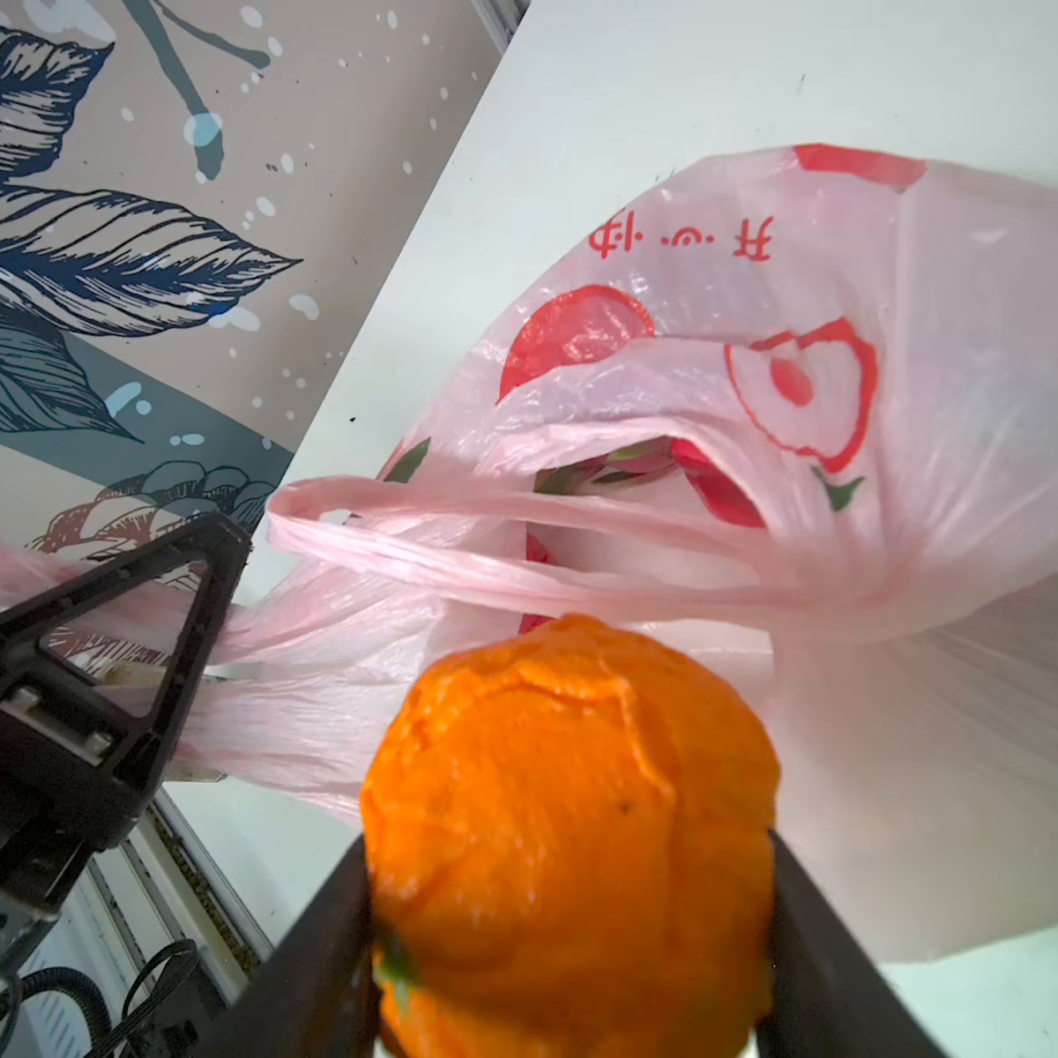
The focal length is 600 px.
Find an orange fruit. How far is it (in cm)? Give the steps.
Pixel: (567, 733)
Endpoints: (364, 836), (770, 836)
Span in pixels = 770 - 364 = 406 px
True span ~ 5.3 cm
Distance from the camera = focal length * true span / span in pixels = 600 * 5.3 / 406 = 7.8 cm
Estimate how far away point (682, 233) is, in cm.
19.1
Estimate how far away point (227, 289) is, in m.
0.480
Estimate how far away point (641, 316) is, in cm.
18.5
